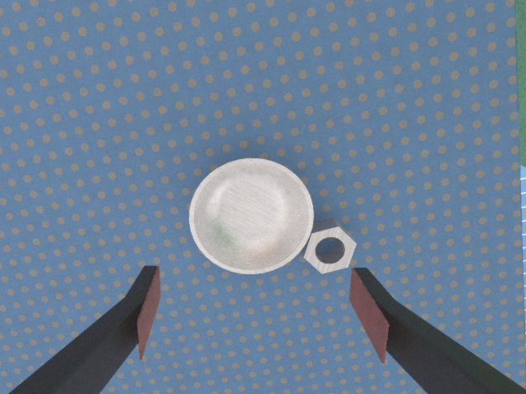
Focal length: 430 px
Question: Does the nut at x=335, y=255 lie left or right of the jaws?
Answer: right

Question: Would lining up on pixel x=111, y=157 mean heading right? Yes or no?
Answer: no

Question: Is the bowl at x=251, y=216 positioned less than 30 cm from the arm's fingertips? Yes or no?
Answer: yes

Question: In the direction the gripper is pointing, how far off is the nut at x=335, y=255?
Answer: 5.3 in

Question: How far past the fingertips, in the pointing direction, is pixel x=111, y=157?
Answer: 5.5 in

